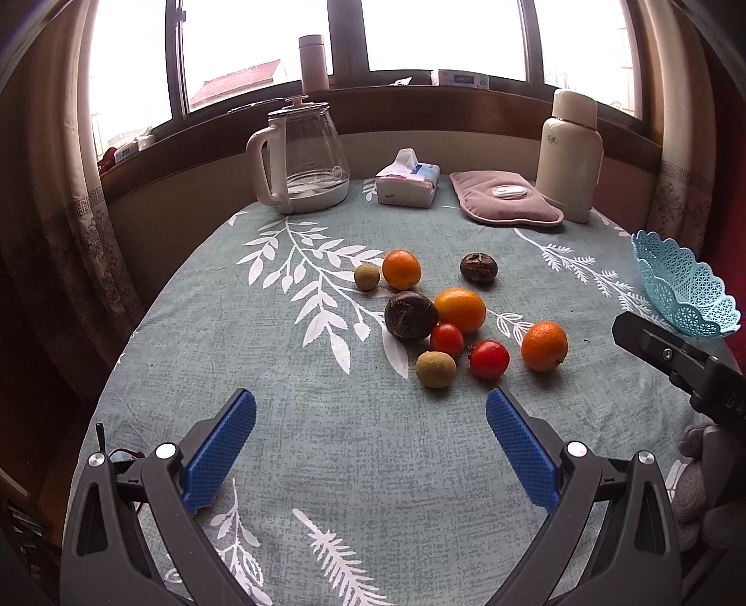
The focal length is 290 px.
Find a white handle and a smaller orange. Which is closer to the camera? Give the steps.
White handle: pixel (260, 137), depth ≈ 35.4 cm
Smaller orange: pixel (402, 272), depth ≈ 26.9 cm
Depths: 26.9 < 35.4
Closer: smaller orange
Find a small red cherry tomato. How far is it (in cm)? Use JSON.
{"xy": [488, 356], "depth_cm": 18.6}
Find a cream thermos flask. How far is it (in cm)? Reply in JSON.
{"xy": [571, 152], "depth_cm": 34.3}
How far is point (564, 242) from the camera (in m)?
0.34
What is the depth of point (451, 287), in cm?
28.3
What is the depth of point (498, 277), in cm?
29.1
